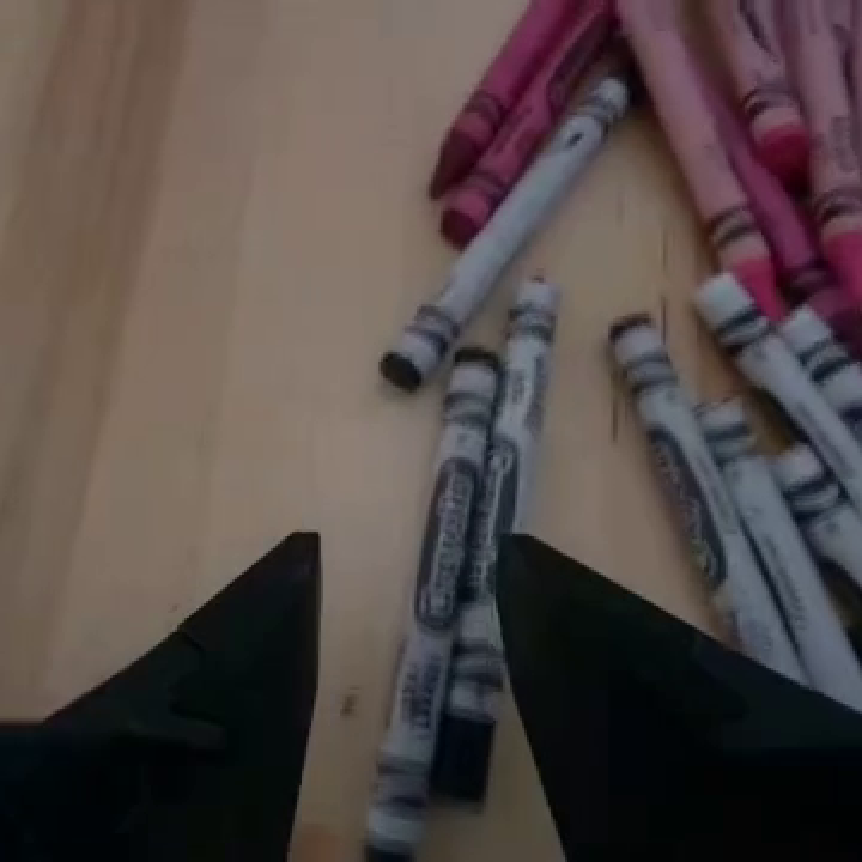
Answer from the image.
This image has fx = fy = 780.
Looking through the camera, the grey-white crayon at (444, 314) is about 5.6 inches away.
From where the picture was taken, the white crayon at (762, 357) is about 5.4 inches away.
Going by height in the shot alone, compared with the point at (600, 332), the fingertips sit lower.
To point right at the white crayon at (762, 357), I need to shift 2.5 inches to the right and 0.9 inches up.
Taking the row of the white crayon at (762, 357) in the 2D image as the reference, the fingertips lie below it.
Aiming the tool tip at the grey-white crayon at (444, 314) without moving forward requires 0.3 inches to the right and 1.1 inches up.
